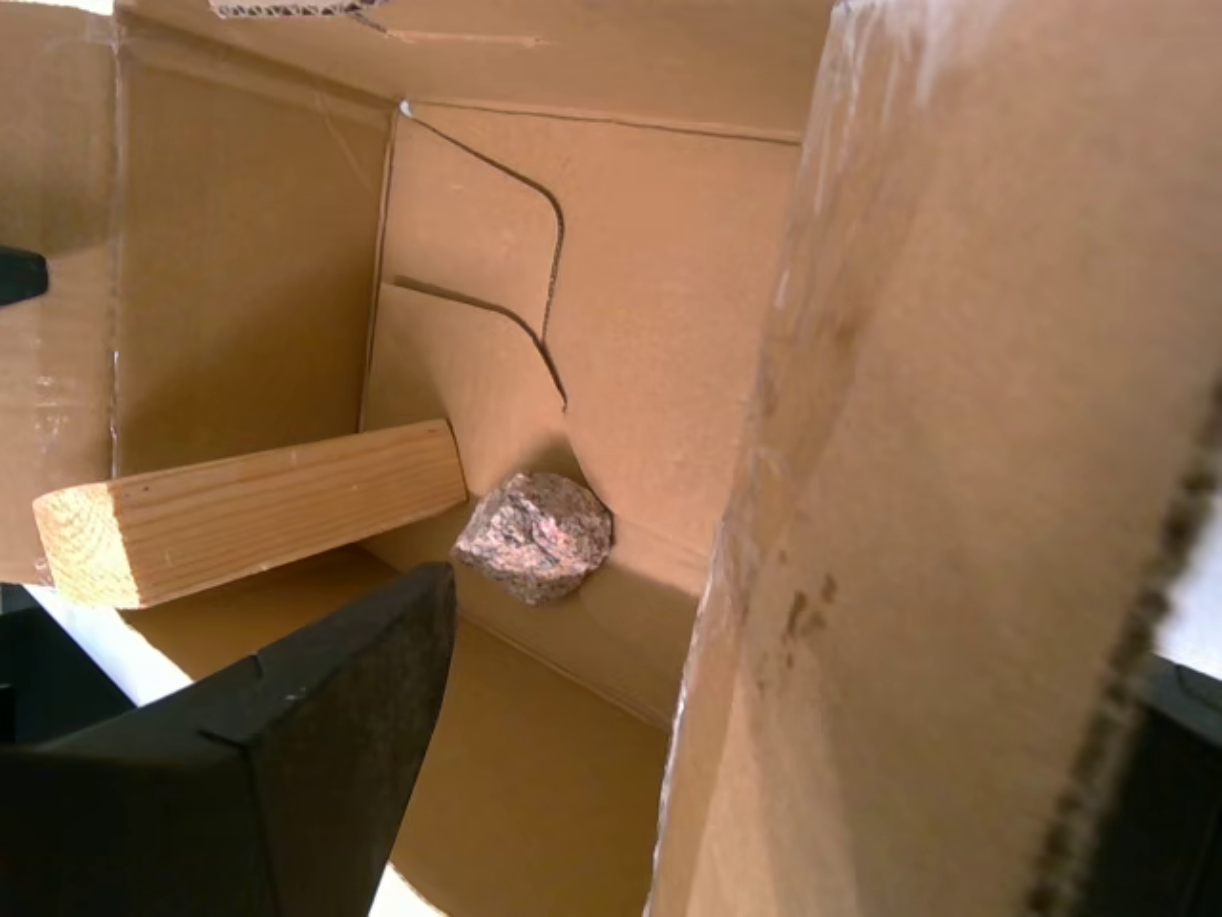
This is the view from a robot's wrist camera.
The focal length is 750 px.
Input: The wooden block is how far from the camera? A rough figure will do. Reply in plain English.
Output: The wooden block lies at roughly 20cm from the camera.
Input: How wide is the wooden block, for grasping purposes? A rough figure will do. Reply in plain English.
Output: The wooden block has a width of 3cm.
